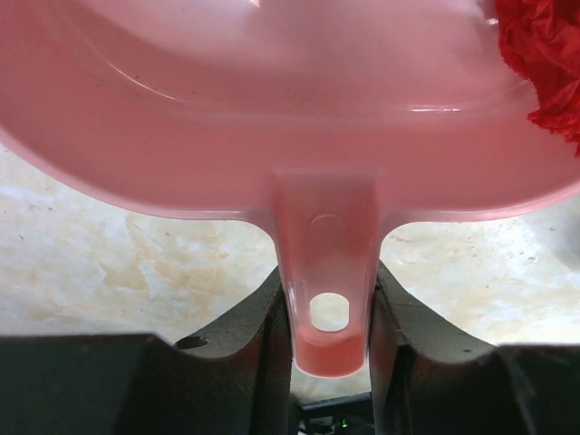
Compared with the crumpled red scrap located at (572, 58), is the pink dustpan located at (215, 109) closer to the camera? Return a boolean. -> False
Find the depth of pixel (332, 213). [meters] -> Approx. 0.098m
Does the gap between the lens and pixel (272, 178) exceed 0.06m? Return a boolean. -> True
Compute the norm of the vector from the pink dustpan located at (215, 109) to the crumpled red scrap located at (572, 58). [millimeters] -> Approx. 88mm
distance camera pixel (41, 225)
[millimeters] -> Approx. 218mm
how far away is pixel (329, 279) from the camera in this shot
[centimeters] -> Approx. 10.6cm
